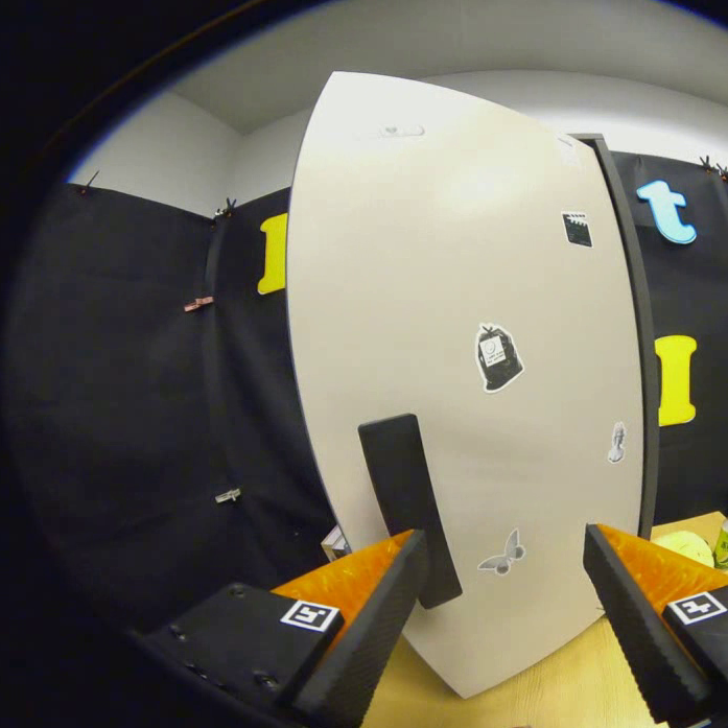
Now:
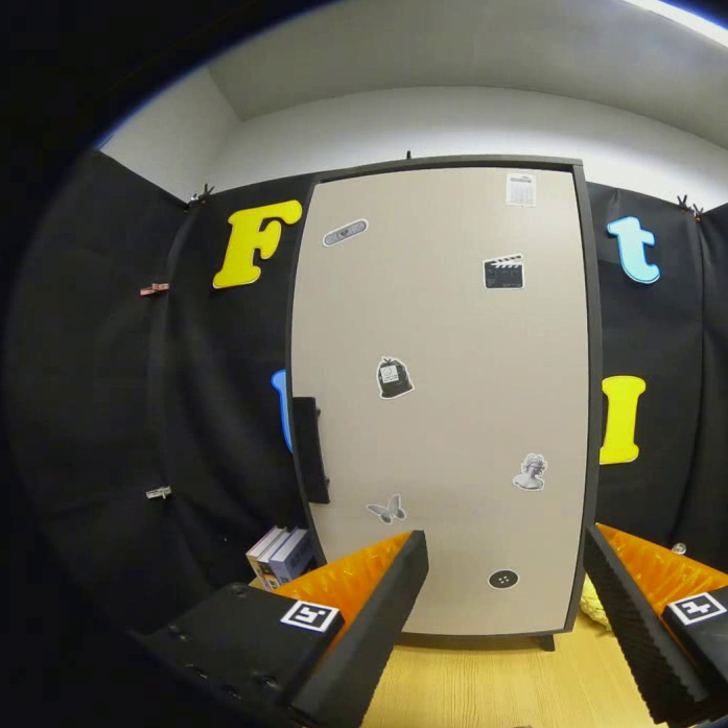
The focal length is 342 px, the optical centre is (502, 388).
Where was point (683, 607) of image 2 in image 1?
on the gripper
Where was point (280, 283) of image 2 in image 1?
hidden
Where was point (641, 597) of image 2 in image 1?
on the gripper
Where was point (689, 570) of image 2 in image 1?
on the gripper
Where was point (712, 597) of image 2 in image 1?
on the gripper
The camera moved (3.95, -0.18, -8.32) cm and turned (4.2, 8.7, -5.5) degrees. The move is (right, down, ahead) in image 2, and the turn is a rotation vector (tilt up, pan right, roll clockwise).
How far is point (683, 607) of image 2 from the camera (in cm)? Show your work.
In image 1: it moves with the camera, so can't triangulate
Estimated depth ≈ 6.2 cm
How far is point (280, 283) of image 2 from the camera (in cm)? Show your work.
In image 1: hidden, so can't triangulate
Estimated depth ≈ 71.8 cm
